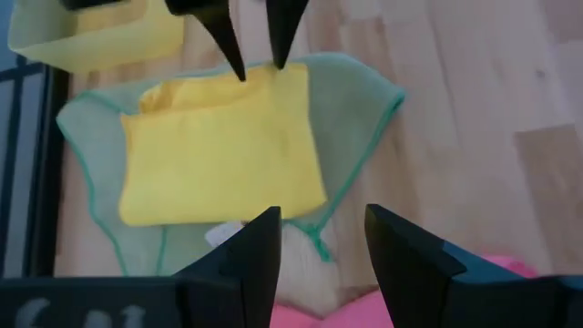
Does the yellow towel at <223, 158> lie to the left of the gripper? -> Yep
In image coordinates, must the green towel at <355, 98> move up or down to reach the white tag at <213, 235>? -> down
In the camera view, which way is the white tag at <213, 235> from the green towel at <355, 98>: left or right? -> left
In the image, should the white tag at <213, 235> move up or down to reach the yellow towel at <223, 158>? -> up
